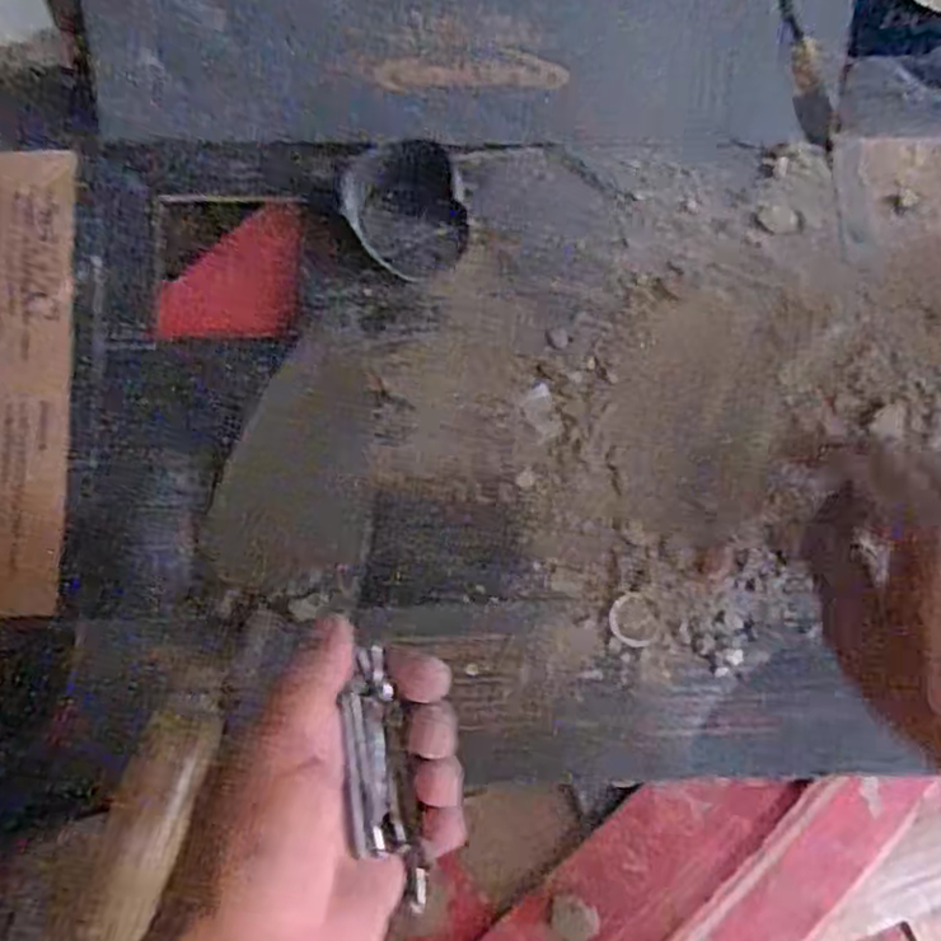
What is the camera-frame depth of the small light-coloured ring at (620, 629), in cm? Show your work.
Edge pixels: (632, 591), (632, 649)
True size parallel to the image plane ≈ 2.7 cm
Size in pixels = 649 - 591 = 58 px
Focal length ≈ 850 px
Depth = focal length · true size / size in pixels = 850 · 2.7 / 58 = 39.6 cm
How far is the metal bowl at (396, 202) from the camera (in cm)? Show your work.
Edge pixels: (407, 139), (407, 282)
True size parallel to the image plane ≈ 7.3 cm
Size in pixels = 282 - 139 = 143 px
Depth = focal length · true size / size in pixels = 850 · 7.3 / 143 = 43.4 cm
